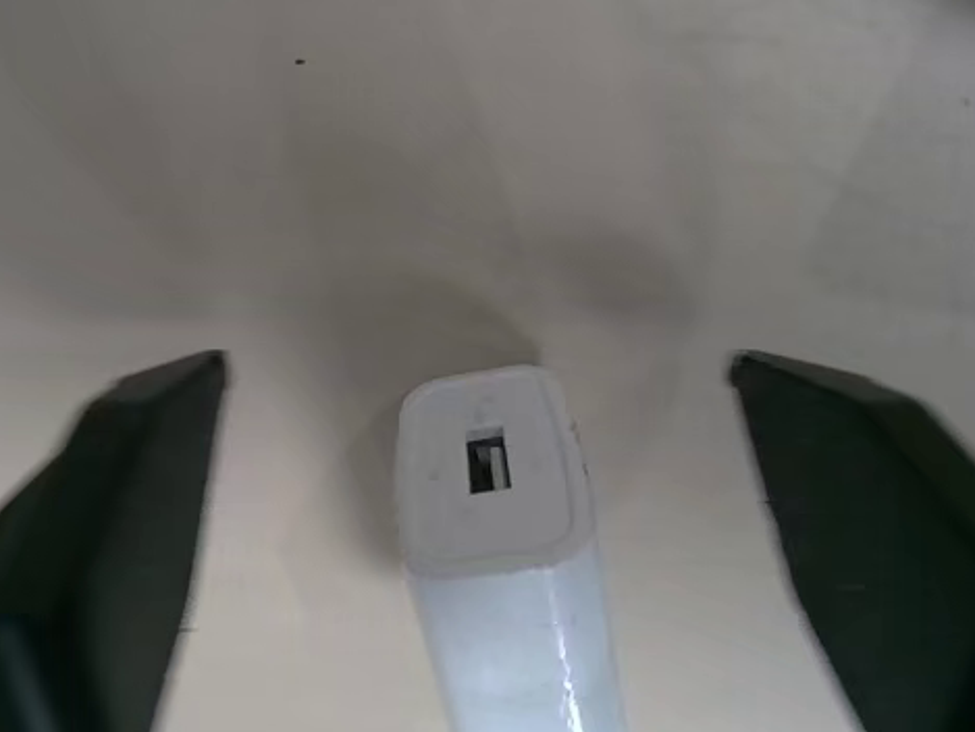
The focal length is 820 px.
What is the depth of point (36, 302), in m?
0.110
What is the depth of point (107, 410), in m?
0.078
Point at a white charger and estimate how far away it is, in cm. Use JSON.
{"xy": [489, 471], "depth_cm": 9.6}
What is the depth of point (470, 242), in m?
0.105
